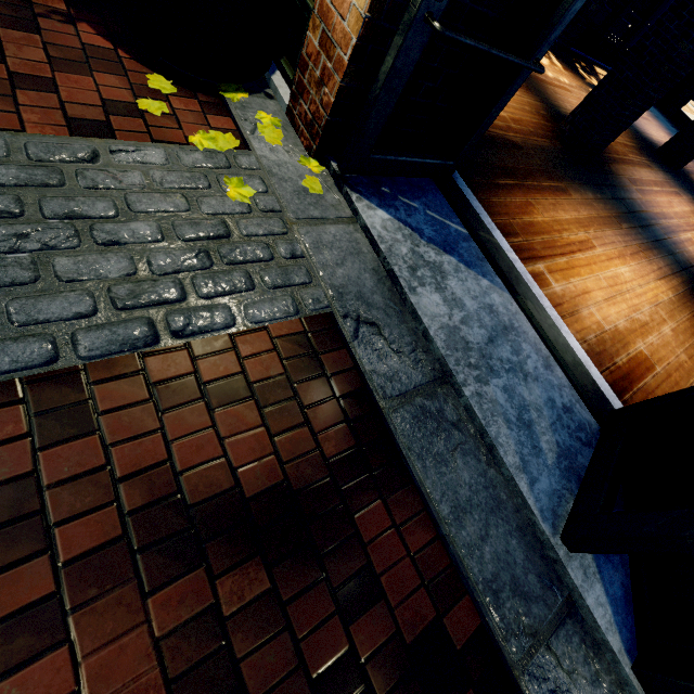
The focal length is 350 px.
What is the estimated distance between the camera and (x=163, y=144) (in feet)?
6.61

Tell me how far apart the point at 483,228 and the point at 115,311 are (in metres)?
2.67

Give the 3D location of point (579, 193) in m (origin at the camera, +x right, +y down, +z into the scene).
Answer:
(3.03, -2.00, 4.52)

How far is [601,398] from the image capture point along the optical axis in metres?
2.46

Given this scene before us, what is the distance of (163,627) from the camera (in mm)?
1113

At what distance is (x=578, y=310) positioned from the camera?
3070mm

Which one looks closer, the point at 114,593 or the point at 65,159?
the point at 114,593

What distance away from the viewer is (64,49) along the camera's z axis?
2080mm

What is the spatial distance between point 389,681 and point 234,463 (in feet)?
3.28

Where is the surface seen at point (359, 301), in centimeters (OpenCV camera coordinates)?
(7, -27, 208)

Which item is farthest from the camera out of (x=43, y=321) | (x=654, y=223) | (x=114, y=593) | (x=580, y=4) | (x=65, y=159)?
(x=654, y=223)

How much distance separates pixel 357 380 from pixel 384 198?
1.48 m

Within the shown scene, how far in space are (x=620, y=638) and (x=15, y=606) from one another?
2484mm

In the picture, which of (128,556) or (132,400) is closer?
(128,556)

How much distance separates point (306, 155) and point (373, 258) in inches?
37.8

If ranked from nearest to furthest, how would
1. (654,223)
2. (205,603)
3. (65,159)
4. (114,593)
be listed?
1. (114,593)
2. (205,603)
3. (65,159)
4. (654,223)

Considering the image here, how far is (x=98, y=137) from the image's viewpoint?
1.90 meters

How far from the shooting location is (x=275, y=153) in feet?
7.88

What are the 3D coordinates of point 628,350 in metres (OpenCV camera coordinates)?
(2.52, 0.03, 3.11)

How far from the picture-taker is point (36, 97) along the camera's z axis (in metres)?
1.84

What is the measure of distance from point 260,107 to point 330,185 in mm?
811

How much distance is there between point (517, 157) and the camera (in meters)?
4.19

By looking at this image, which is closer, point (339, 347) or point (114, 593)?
point (114, 593)
